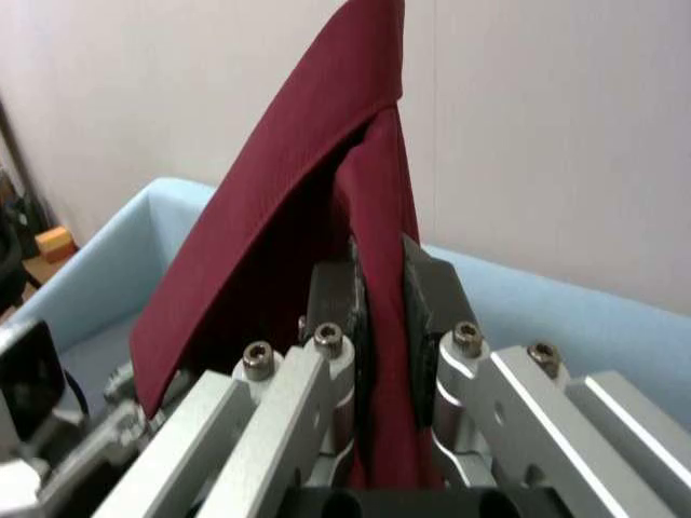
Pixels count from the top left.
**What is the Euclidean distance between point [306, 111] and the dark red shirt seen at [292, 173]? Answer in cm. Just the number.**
1.8

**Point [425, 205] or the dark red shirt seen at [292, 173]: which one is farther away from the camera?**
point [425, 205]

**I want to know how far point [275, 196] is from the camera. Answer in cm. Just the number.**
13.2

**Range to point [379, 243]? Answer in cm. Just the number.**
11.4

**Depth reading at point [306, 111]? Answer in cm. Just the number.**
12.9

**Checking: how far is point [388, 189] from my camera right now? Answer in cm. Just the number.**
11.9

